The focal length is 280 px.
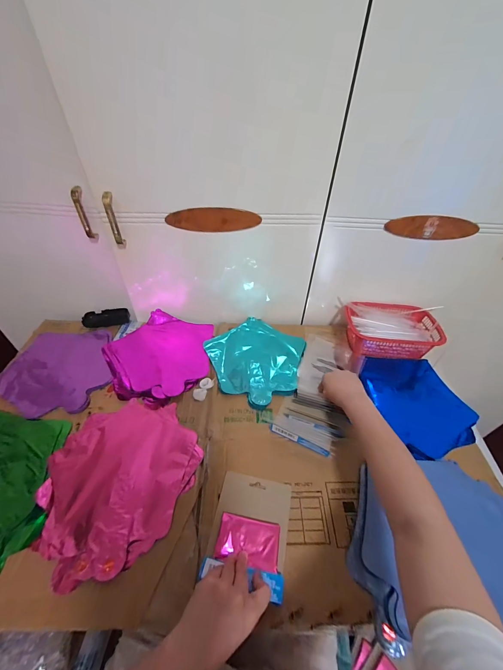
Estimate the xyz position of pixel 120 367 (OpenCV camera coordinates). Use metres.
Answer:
(-0.296, 0.073, 0.627)

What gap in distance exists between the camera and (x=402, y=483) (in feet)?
1.13

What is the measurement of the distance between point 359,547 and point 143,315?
67.2cm

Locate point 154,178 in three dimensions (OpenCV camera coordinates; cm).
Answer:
(-19.7, -31.8, 56.3)

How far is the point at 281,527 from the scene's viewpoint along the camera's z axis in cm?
43.0

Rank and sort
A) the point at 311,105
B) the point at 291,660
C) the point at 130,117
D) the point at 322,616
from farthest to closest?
the point at 311,105
the point at 130,117
the point at 291,660
the point at 322,616

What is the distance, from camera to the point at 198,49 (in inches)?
20.44

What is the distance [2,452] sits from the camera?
48.1 cm

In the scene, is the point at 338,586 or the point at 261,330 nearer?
the point at 338,586

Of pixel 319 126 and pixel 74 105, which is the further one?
pixel 319 126

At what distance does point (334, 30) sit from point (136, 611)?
1022 millimetres

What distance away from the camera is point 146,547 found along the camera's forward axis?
1.336 feet

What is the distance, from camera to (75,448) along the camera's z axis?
49.5 centimetres

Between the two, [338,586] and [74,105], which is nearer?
[338,586]

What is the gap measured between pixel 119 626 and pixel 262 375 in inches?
17.05

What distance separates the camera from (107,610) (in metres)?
0.36

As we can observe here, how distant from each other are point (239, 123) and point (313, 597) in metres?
0.86

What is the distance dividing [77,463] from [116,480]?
0.08 meters

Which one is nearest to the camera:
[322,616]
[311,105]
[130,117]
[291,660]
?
[322,616]

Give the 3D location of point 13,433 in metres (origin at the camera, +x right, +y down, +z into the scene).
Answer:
(-0.433, 0.179, 0.504)

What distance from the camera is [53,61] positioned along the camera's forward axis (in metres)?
0.42

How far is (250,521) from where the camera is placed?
43.0 cm

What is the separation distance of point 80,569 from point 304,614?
12.26 inches
